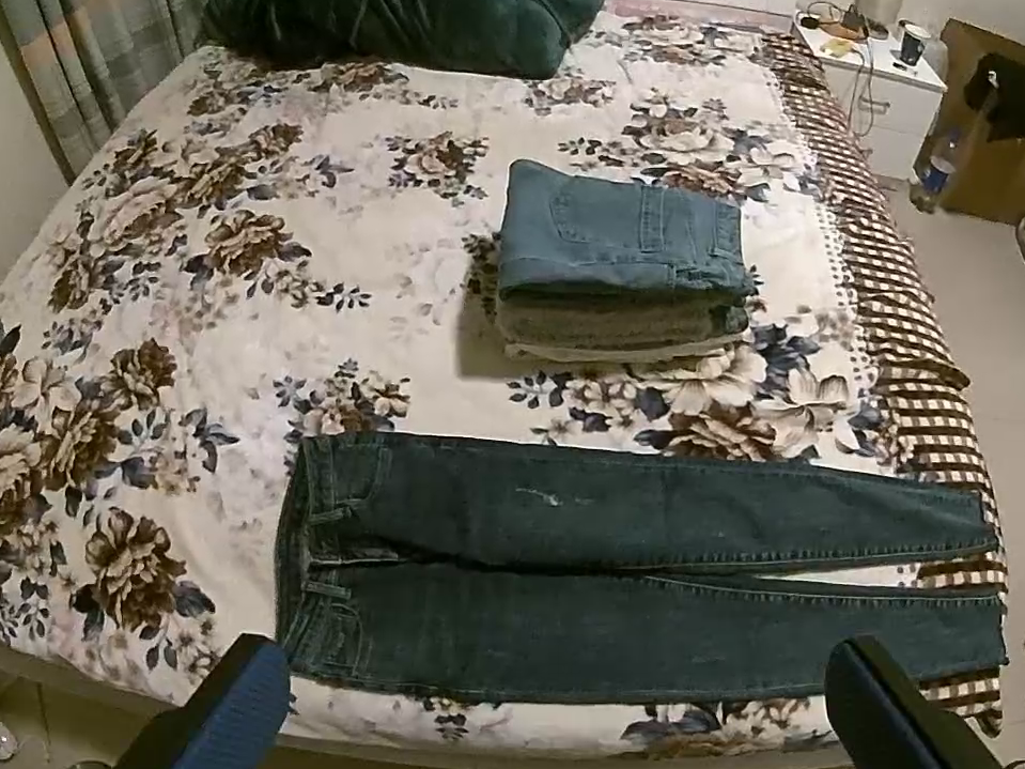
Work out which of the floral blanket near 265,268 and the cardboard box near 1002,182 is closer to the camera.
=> the floral blanket
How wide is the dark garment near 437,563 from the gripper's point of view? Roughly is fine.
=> 289 mm
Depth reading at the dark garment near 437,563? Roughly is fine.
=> 731 mm
